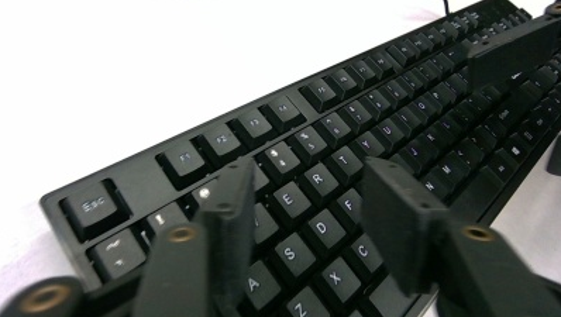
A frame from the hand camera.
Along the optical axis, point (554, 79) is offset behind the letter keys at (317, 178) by eleven centimetres.
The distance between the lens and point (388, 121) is seventeen centimetres.
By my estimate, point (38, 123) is fifteen centimetres from the camera.
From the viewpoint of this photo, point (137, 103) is sixteen centimetres away.
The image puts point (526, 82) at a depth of twenty-four centimetres.
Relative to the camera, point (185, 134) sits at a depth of fourteen centimetres.
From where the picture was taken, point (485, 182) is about seventeen centimetres away.
